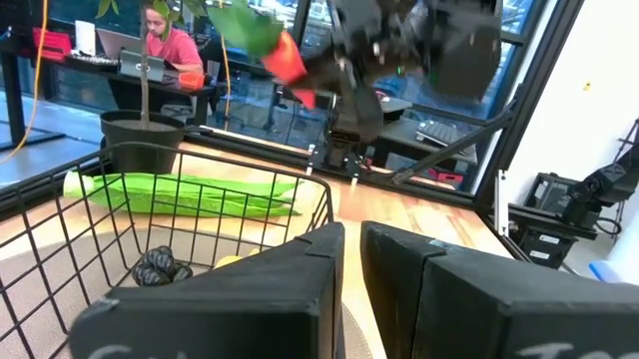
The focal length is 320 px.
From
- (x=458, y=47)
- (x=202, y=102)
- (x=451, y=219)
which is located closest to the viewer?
(x=458, y=47)

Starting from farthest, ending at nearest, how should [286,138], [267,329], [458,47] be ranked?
[286,138]
[458,47]
[267,329]

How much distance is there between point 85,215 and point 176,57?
2205 mm

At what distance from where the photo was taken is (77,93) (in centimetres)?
324.3

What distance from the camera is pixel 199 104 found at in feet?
7.599

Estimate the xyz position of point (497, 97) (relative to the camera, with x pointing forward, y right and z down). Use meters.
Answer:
(3.679, 2.010, -0.981)

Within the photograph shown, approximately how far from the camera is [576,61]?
10.488 feet

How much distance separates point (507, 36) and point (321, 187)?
3900mm

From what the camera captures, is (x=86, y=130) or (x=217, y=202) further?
(x=86, y=130)

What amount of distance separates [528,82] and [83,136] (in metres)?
3.355

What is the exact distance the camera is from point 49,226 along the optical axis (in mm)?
400

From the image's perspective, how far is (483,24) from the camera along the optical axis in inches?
13.16

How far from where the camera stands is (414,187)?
2.715 feet

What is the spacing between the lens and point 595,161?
346.6 centimetres

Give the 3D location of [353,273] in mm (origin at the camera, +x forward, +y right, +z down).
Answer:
(458, 45, 129)

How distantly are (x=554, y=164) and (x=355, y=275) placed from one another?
3960mm

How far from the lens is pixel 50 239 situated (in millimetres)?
382

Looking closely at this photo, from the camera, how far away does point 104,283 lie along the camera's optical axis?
328 millimetres

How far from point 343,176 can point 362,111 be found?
405 mm

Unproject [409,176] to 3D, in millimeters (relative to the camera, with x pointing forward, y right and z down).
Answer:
(812, 220, -17)

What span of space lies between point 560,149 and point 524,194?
1.980ft

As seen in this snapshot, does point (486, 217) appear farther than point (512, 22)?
No

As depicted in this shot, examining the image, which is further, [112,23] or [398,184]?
[112,23]
